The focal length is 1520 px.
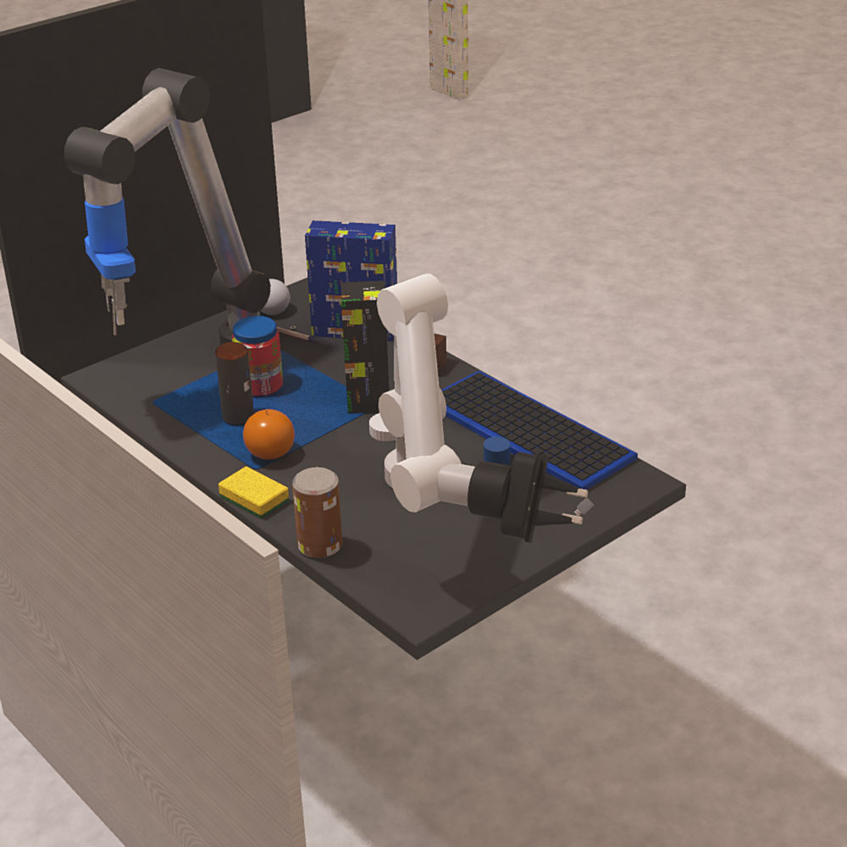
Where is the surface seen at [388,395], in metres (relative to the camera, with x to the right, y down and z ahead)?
(-0.053, -0.043, 2.279)

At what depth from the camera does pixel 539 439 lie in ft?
7.993

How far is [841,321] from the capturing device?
4100 mm

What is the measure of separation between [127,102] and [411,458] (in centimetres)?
97.3

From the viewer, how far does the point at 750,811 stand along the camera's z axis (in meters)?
2.664

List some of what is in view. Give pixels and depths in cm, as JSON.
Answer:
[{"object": "box", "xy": [345, 262], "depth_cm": 266.8}]

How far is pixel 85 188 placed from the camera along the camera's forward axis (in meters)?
2.308

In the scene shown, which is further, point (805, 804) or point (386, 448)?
point (805, 804)

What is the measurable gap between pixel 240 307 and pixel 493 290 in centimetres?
171.3

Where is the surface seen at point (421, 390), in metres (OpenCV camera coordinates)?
(-0.003, -0.047, 2.121)

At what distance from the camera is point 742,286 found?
427.7 cm

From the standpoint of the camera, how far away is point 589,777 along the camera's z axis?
274.1cm

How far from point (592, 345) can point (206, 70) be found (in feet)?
5.238

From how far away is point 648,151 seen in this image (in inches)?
200.24

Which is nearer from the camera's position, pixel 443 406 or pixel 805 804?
pixel 443 406

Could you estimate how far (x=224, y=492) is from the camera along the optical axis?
233.8 cm

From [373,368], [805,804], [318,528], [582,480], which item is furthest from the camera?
[805,804]

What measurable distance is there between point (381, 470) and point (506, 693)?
0.725 meters
